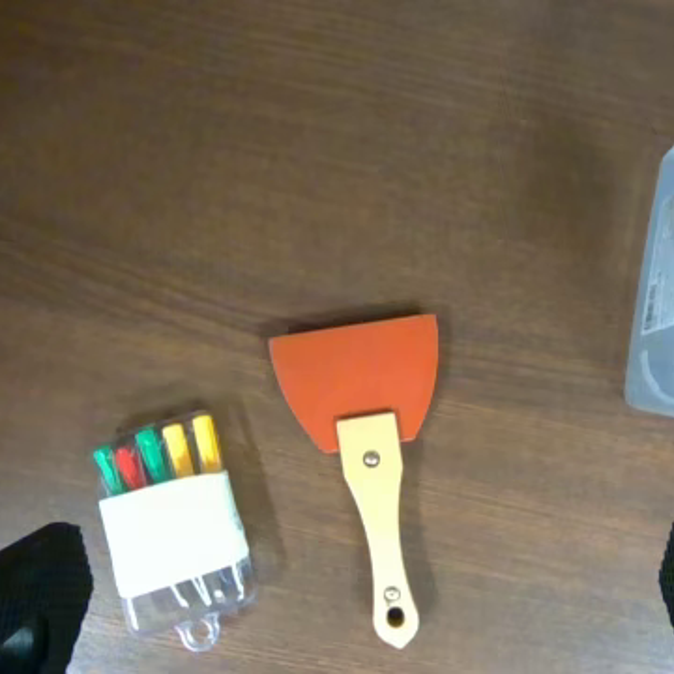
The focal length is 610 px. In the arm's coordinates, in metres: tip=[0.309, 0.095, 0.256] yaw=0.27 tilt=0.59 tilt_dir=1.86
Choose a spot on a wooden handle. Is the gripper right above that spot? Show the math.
Wooden handle: at (367, 433)
Where the gripper would land: (381, 457)
Offset right in the image ≈ -0.009 m
Offset up in the image ≈ 0.013 m
Image right, in the arm's axes = (cos(yaw), sin(yaw)) = (cos(0.27), sin(0.27)) = (0.964, 0.267)
Image up, in the arm's axes = (-sin(yaw), cos(yaw)) = (-0.267, 0.964)
Move = offset right × image right + offset up × image up = -0.009 × (0.964, 0.267) + 0.013 × (-0.267, 0.964) = (-0.012, 0.010) m
New position = tip + move = (0.309, 0.095) + (-0.012, 0.010) = (0.297, 0.105) m
Distance to move = √((-0.012)² + 0.010²) = 0.016 m
Lined up (within 0.02 m)? 0.016 < 0.02, so yes
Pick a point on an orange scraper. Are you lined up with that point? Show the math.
Orange scraper: at (354, 371)
Where the gripper would land: (381, 457)
Offset right in the image ≈ -0.017 m
Offset up in the image ≈ 0.048 m
Image right, in the arm's axes = (cos(yaw), sin(yaw)) = (cos(0.27), sin(0.27)) = (0.964, 0.267)
Image up, in the arm's axes = (-sin(yaw), cos(yaw)) = (-0.267, 0.964)
Move = offset right × image right + offset up × image up = -0.017 × (0.964, 0.267) + 0.048 × (-0.267, 0.964) = (-0.029, 0.042) m
New position = tip + move = (0.309, 0.095) + (-0.029, 0.042) = (0.280, 0.137) m
Distance to move = √((-0.029)² + 0.042²) = 0.051 m
Lined up (within 0.02 m)? 0.051 ≥ 0.02, so no
